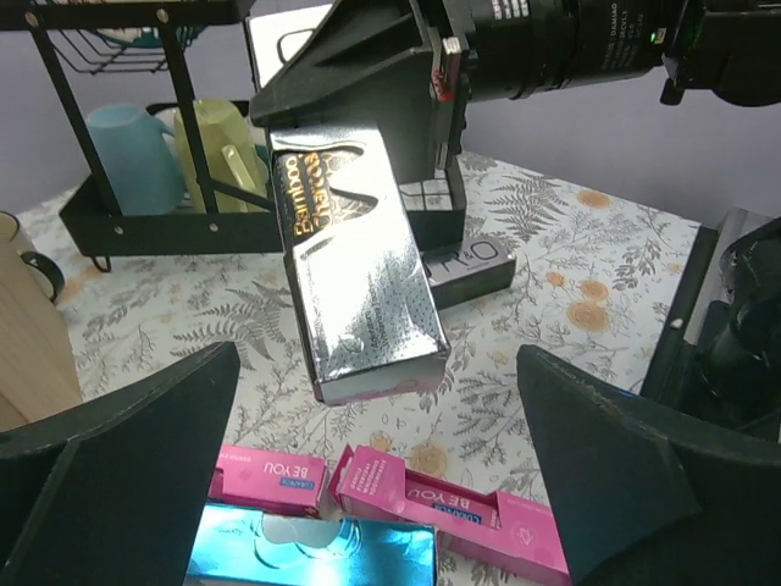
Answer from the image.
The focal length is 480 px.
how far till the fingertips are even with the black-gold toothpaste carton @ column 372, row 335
0.012 m
